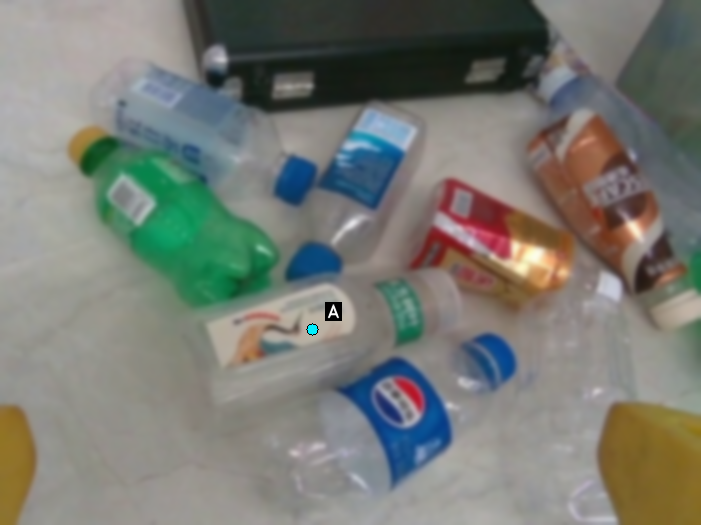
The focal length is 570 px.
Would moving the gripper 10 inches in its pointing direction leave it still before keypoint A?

No.

